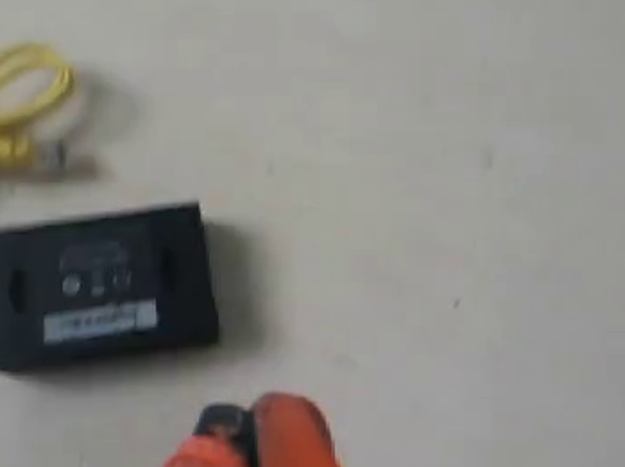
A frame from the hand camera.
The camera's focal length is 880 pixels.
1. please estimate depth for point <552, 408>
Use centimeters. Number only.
33.1
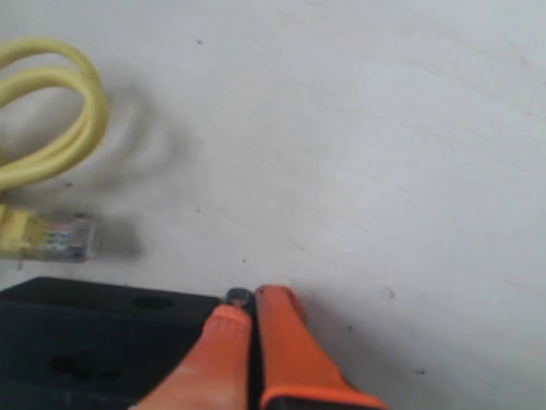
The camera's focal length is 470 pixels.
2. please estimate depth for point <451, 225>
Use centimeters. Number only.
12.6
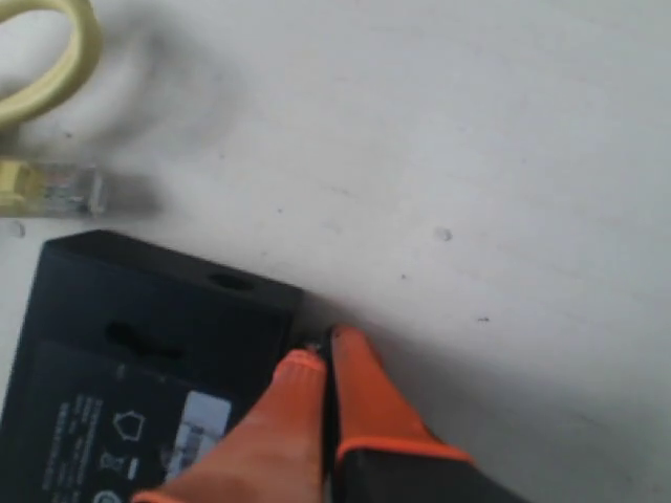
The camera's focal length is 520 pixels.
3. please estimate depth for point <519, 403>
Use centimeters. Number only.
12.4
